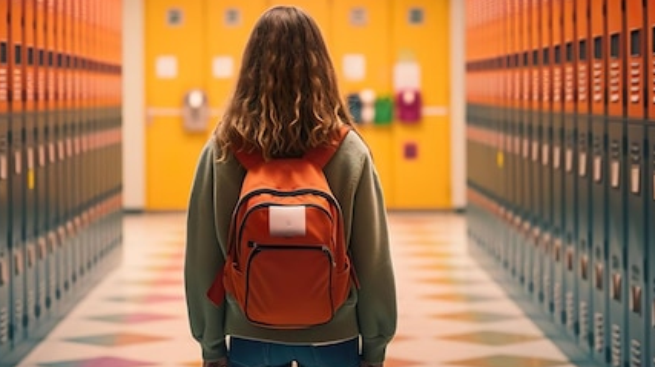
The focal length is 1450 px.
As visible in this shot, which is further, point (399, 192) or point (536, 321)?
point (399, 192)

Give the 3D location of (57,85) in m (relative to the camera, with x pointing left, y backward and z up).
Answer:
(1.70, -9.08, 0.62)

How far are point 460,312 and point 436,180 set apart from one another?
286 inches

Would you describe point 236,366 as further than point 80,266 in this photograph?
No

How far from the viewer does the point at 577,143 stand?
7.59m

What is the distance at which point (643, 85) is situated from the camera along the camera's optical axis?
5.99 m

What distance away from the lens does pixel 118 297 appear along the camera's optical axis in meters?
10.4

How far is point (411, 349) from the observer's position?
26.9 ft

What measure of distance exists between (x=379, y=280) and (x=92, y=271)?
24.4 feet

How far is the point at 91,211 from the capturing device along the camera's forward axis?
10690 mm

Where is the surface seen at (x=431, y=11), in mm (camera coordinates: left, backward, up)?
(-1196, -16610, 1970)

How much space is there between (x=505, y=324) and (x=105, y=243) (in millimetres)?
3824

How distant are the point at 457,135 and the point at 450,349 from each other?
867 cm

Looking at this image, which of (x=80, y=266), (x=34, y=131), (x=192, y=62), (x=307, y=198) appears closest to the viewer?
(x=307, y=198)

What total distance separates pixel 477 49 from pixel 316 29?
8.64 meters

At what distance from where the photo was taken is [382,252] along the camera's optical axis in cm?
358

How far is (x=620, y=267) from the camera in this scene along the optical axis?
21.6 feet

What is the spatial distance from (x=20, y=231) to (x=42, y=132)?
3.01ft

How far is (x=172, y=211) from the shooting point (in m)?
16.9

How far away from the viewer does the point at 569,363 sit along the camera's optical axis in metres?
7.68

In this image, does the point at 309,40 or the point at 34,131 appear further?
the point at 34,131

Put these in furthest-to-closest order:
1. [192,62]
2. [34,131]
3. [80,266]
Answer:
1. [192,62]
2. [80,266]
3. [34,131]

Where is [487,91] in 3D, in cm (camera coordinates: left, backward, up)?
(-127, -1153, 73)
